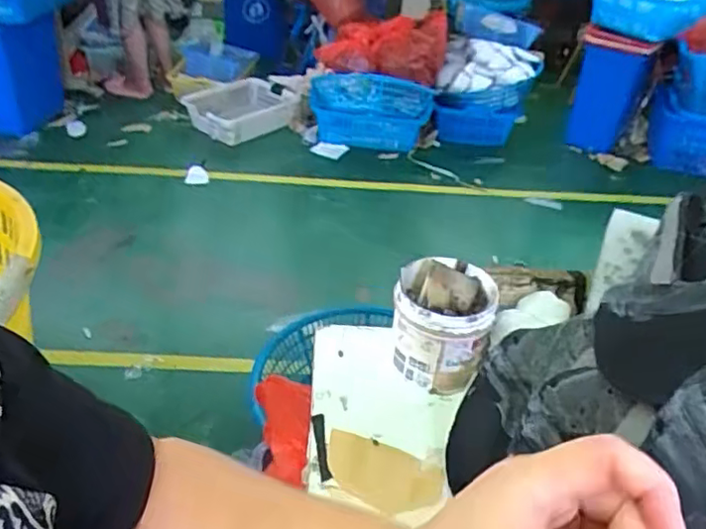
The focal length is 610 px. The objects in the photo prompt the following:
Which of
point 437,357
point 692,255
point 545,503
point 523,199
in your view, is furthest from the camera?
point 523,199

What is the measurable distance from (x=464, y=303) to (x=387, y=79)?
2.387m

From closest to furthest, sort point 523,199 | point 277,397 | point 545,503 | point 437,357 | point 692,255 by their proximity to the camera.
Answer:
point 545,503 → point 692,255 → point 437,357 → point 277,397 → point 523,199

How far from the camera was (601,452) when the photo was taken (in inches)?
9.29

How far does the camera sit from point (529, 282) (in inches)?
25.02

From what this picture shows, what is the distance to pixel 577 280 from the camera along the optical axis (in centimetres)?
63.4

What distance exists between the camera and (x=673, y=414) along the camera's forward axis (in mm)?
341

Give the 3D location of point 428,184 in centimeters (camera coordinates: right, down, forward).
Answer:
(32.6, -34.3, 263.8)

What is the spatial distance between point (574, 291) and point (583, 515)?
418 millimetres

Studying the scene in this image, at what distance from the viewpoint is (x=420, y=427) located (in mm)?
559

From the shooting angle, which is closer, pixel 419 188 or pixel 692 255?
pixel 692 255

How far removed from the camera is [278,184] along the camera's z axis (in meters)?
2.660

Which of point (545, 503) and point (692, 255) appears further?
point (692, 255)

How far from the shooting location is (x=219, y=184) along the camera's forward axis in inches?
106.23

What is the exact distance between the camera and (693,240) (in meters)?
0.439

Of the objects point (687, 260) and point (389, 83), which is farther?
point (389, 83)

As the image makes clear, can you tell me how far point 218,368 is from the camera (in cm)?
165.7

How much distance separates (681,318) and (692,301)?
13 millimetres

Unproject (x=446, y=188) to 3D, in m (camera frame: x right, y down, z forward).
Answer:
(0.400, -0.324, 2.624)

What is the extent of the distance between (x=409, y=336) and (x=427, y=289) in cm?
4.9

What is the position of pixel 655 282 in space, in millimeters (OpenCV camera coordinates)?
(221, 13, 449)

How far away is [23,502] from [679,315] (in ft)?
1.292

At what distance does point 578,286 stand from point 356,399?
0.257 metres
